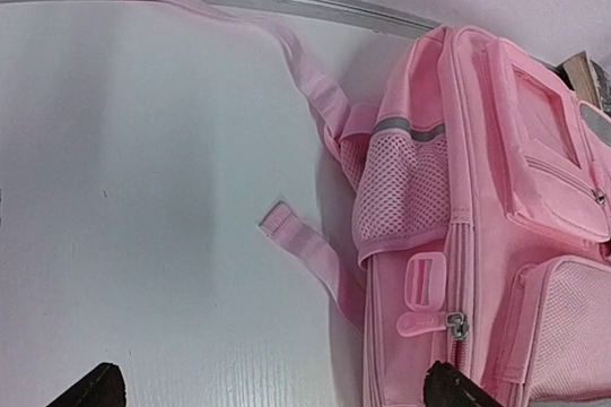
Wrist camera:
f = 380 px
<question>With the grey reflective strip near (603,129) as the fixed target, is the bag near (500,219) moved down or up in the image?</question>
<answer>up</answer>
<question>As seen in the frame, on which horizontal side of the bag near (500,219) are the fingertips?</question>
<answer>left</answer>
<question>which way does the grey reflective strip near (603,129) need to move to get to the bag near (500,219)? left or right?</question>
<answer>left</answer>
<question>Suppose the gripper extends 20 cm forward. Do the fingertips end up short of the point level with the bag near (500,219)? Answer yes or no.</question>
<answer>No.</answer>
